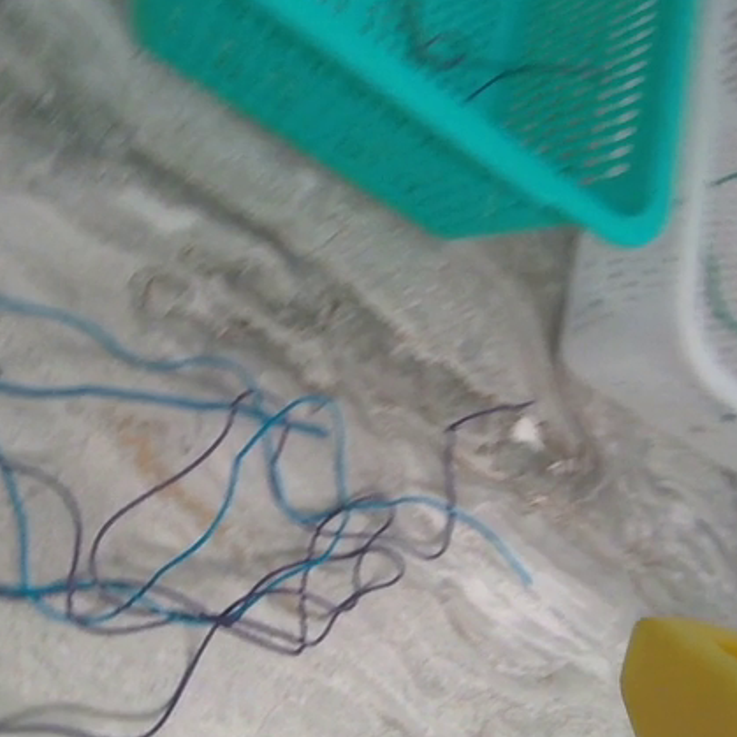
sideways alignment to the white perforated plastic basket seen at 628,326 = 17 cm to the right
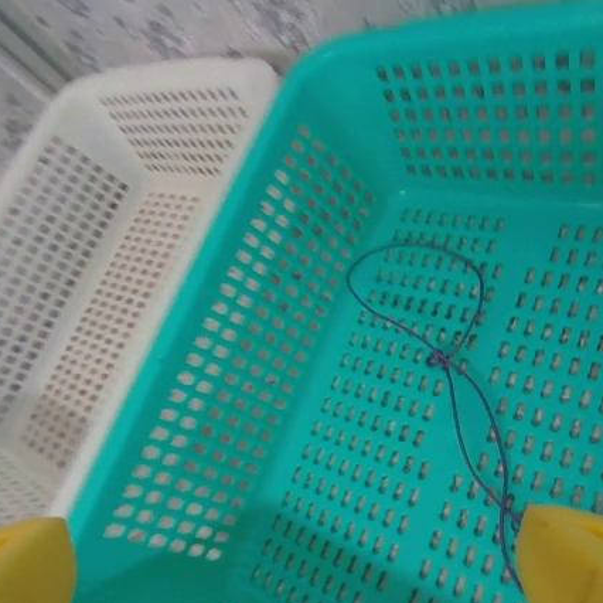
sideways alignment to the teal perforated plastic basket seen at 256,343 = 2 cm to the left
